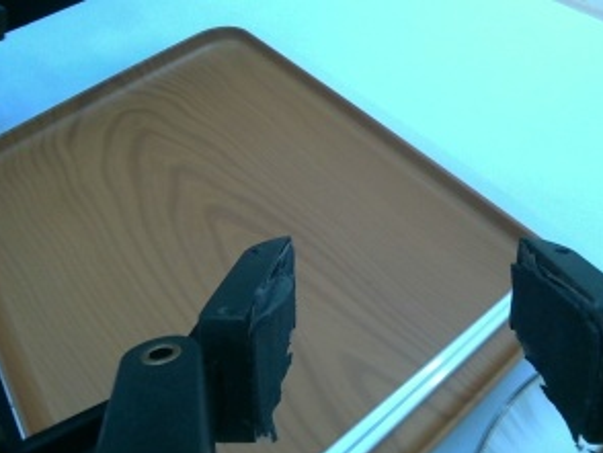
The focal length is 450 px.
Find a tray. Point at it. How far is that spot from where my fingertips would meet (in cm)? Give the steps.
Where the fingertips would meet: at (401, 271), depth ≈ 11.2 cm
Tray: at (208, 156), depth ≈ 32.1 cm
Ahead = object depth − fingertip depth = 32.1 − 11.2 = 20.9 cm
Right of the fingertips ≈ -12.3 cm
Down from the fingertips ≈ -7.0 cm
Distance = √(ahead² + right² + down²) = √(20.9² + (-12.3)² + (-7.0)²) = 25.2 cm
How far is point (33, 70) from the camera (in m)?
0.41
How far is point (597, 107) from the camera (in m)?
0.32
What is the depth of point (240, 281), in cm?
8.2
